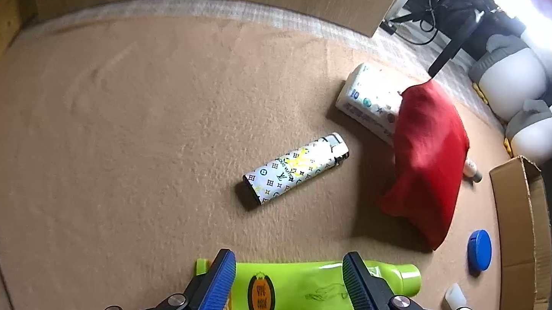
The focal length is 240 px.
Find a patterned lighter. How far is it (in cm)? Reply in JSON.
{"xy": [295, 169], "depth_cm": 18.0}
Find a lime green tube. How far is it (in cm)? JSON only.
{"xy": [307, 295], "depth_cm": 13.6}
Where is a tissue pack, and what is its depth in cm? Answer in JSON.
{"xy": [368, 101], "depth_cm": 20.7}
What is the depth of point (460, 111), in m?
0.334
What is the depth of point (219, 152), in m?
0.177
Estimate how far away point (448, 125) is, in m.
0.174
